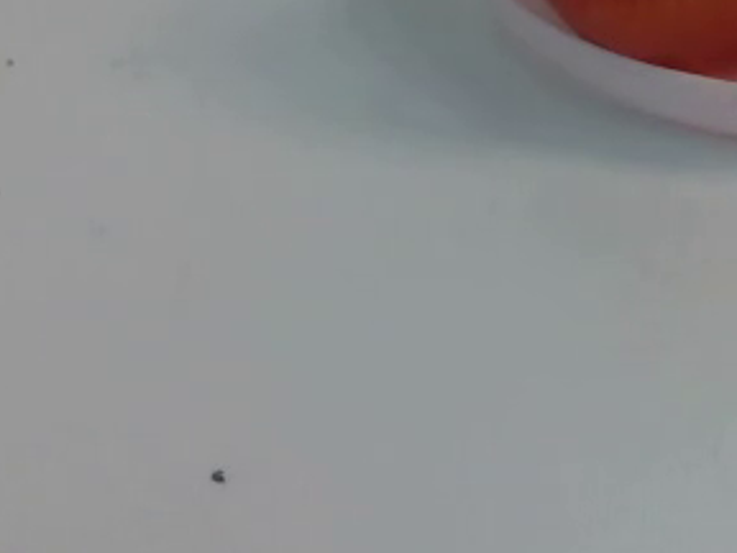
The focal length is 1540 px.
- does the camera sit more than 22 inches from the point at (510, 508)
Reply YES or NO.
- NO
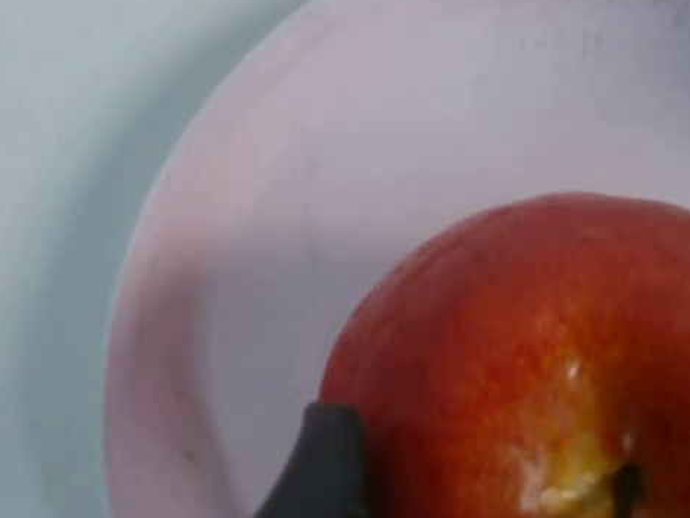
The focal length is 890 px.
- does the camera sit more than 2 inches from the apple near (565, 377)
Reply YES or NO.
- YES
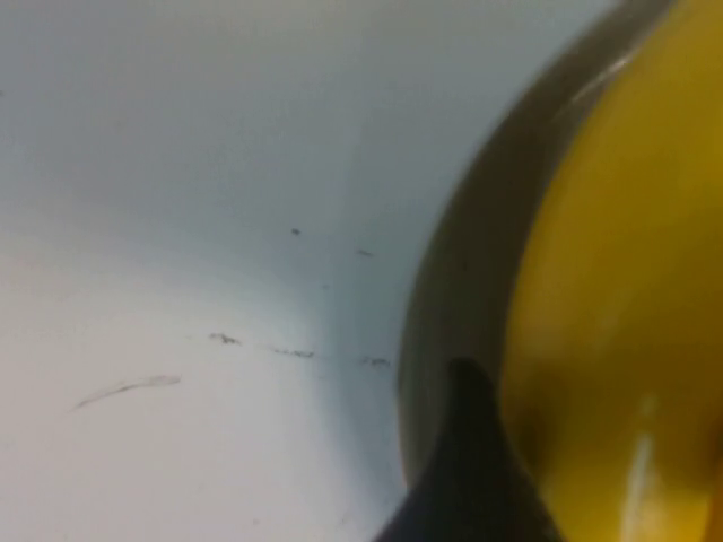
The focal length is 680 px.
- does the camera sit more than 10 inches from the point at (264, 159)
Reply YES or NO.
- NO
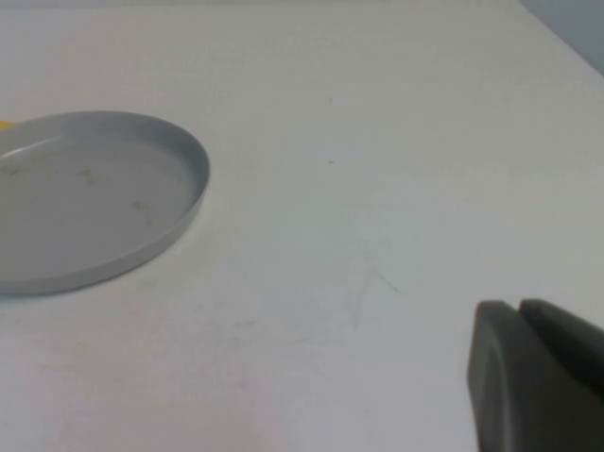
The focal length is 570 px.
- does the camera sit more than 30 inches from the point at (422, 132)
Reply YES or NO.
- NO
